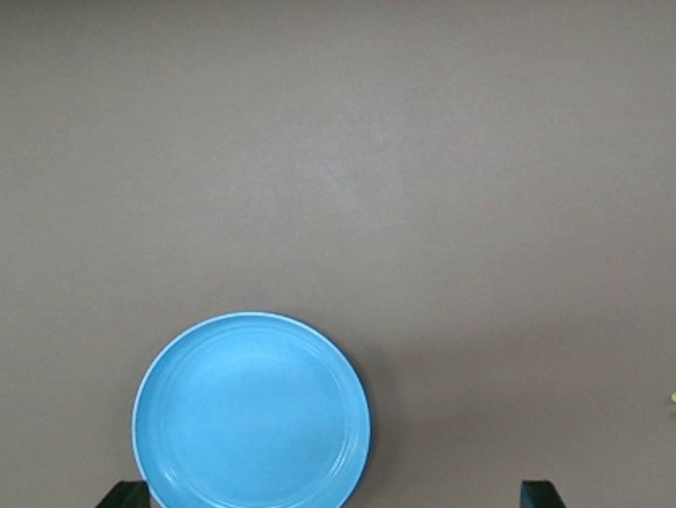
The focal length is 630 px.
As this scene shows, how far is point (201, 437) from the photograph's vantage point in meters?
0.546

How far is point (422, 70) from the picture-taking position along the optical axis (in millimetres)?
540

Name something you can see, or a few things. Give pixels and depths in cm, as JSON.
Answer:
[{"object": "blue plate", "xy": [249, 431], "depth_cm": 54.5}]

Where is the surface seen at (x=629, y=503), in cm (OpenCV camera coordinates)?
(25.9, 22.2, 53.7)

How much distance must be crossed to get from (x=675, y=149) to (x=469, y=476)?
33.9 centimetres

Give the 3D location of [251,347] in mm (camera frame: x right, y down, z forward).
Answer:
(-73, 80, 542)

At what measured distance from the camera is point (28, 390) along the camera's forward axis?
0.559 m

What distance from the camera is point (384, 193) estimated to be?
543 millimetres

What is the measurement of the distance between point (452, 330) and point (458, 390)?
5.3cm

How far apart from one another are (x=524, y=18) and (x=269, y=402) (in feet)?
1.310

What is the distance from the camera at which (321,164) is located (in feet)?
1.789

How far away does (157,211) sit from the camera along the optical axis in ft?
1.812

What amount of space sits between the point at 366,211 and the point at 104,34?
273 mm

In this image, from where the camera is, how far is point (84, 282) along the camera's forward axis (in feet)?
1.823

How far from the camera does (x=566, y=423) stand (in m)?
0.538
